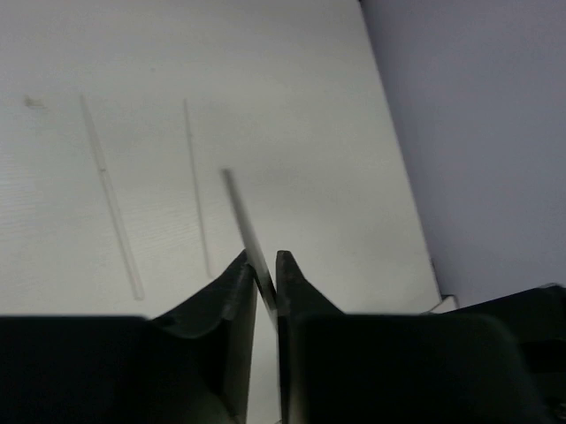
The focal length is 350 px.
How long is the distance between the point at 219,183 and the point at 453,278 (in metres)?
0.57

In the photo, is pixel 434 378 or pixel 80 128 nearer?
pixel 434 378

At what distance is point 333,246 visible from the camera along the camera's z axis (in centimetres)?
56.1

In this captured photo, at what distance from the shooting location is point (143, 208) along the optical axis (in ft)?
1.30

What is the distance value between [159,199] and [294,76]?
0.32 metres

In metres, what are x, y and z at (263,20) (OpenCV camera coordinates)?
(-0.025, -0.317, 0.552)

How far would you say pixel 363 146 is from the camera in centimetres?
64.8

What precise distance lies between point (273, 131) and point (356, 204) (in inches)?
7.84

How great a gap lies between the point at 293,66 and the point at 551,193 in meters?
0.48

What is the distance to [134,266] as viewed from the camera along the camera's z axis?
379 mm

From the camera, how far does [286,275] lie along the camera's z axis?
0.11 m

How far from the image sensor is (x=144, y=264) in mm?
386

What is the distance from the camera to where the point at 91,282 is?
1.156 ft

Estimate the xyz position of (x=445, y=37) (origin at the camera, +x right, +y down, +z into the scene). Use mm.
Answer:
(315, -342, 650)

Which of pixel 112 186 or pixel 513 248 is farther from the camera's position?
pixel 513 248

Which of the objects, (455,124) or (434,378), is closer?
(434,378)

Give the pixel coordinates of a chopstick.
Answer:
(243, 212)

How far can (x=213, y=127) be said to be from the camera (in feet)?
1.53
